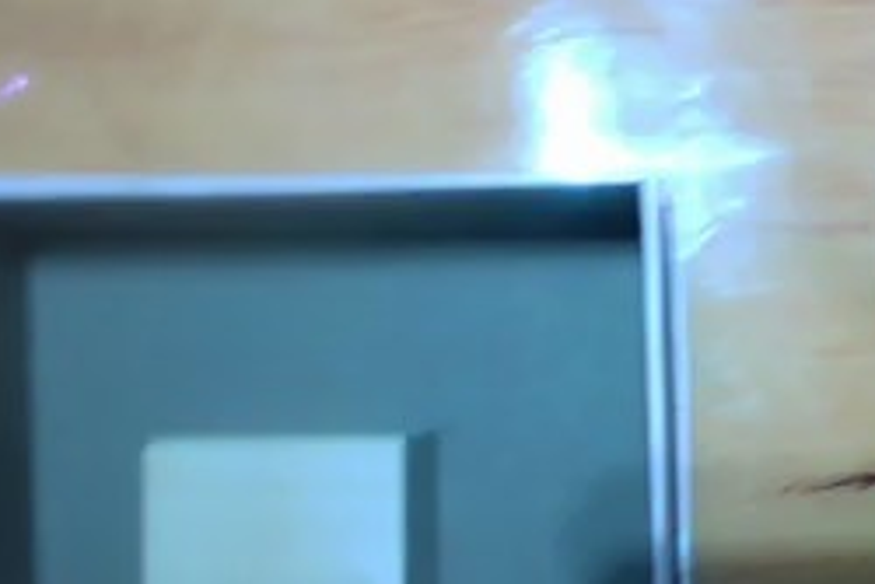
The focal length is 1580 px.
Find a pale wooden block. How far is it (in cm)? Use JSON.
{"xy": [274, 508], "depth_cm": 30.6}
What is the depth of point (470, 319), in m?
0.356
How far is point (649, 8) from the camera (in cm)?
36.2
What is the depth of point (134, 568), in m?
0.354
